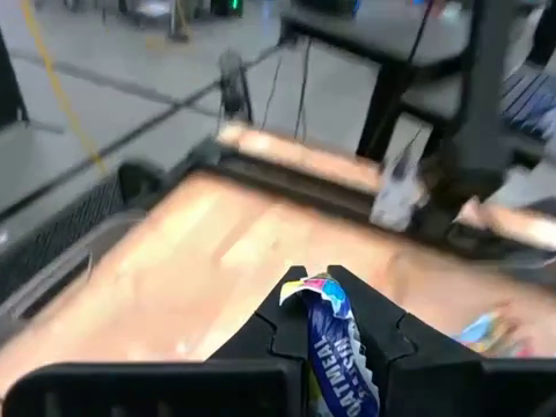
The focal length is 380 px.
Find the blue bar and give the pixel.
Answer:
(328, 336)

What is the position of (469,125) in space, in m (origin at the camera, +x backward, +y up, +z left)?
(-0.449, 0.100, -0.231)

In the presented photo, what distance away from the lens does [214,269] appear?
44.5 centimetres

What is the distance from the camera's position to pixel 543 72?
0.912 metres

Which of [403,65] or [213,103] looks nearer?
[403,65]

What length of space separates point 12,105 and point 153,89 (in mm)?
960

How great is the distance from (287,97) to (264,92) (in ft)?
0.601

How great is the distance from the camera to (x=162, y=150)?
2.205 metres

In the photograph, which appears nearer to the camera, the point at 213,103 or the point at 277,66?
the point at 213,103

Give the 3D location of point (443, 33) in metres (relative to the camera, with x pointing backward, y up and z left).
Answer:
(-0.882, 0.414, -0.390)

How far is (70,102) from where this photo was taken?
252.3 cm

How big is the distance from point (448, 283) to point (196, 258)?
0.318 meters

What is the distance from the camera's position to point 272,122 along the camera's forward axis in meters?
2.530

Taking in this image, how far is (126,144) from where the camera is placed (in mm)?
2202

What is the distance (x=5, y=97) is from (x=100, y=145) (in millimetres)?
548

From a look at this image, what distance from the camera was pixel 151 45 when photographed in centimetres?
357.0

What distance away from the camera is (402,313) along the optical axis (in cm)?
7.5

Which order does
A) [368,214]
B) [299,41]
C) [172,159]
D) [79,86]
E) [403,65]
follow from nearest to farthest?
[368,214]
[403,65]
[299,41]
[172,159]
[79,86]
